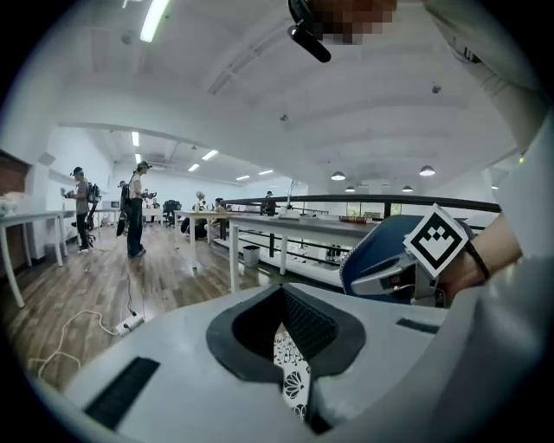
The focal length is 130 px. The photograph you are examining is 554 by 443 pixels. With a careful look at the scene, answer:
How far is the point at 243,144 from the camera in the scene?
296.7 centimetres

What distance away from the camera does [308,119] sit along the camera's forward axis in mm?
3244

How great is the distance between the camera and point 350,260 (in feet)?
1.192

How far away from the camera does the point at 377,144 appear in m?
3.730

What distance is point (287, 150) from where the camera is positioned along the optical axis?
166.30 inches

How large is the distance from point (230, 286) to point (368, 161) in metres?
6.877

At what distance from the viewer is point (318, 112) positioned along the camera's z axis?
2884 mm

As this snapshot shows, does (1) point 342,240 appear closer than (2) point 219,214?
Yes

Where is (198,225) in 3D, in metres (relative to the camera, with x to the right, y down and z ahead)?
(-2.022, 0.136, 3.044)

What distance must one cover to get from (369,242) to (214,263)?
1.948 meters

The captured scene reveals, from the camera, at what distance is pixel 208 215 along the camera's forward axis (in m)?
1.618

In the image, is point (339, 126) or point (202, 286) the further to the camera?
point (339, 126)

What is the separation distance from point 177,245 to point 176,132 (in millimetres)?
2234

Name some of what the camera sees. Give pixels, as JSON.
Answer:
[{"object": "flowered fabric", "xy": [290, 371]}]

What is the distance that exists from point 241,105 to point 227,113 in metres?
0.561

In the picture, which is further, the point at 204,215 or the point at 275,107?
the point at 275,107

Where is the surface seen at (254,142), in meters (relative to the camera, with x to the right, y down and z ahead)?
(-0.638, -2.101, 3.188)

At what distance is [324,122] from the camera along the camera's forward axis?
326.8 cm
